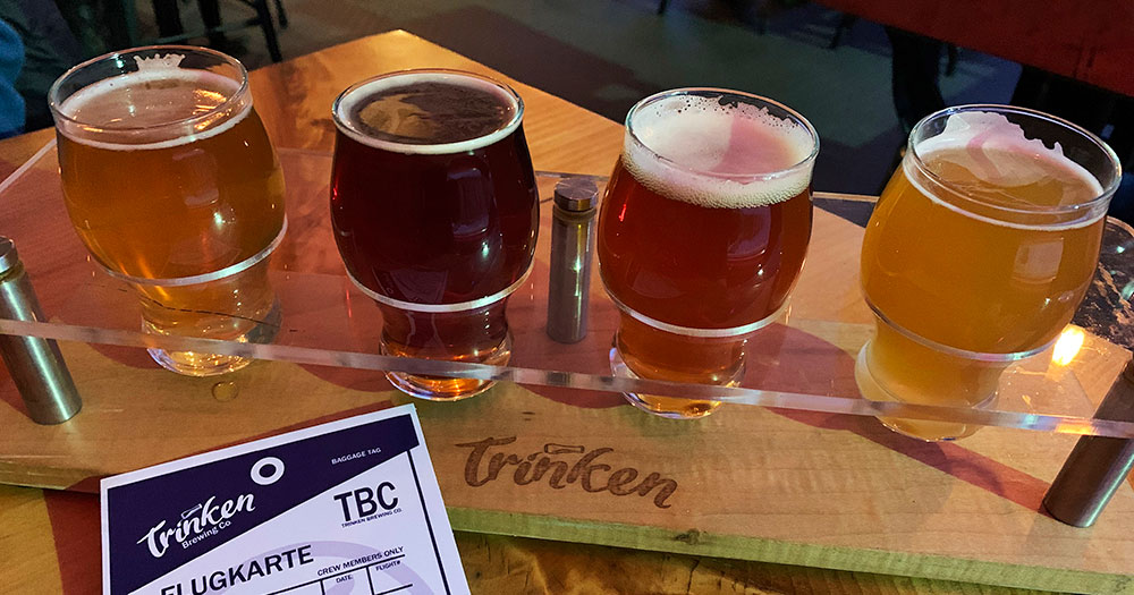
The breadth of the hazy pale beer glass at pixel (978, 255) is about 67 millimeters.
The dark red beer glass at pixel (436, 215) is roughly 61 millimeters across.
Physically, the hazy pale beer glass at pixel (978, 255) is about 104 millimeters in length.
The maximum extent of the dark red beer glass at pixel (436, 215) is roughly 98 millimeters.
